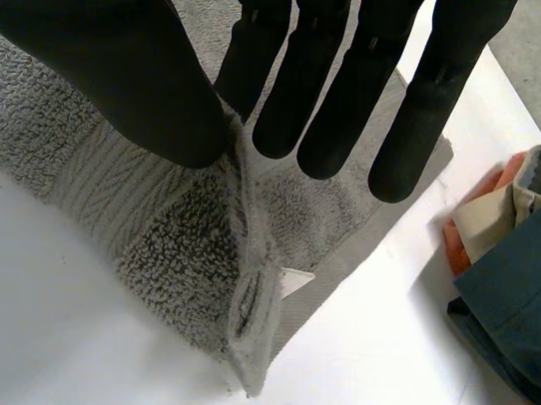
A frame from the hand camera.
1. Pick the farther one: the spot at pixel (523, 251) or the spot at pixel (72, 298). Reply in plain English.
From the camera's viewpoint, the farther of the spot at pixel (523, 251) and the spot at pixel (72, 298) is the spot at pixel (523, 251).
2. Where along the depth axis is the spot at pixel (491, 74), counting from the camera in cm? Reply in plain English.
The spot at pixel (491, 74) has a depth from the camera of 56.0cm.
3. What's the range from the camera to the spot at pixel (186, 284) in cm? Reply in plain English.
From where the picture was taken, the spot at pixel (186, 284) is about 16.8cm away.
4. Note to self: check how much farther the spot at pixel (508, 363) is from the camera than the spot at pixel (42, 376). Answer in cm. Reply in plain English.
The distance from the camera to the spot at pixel (508, 363) exceeds that to the spot at pixel (42, 376) by 10.8cm.
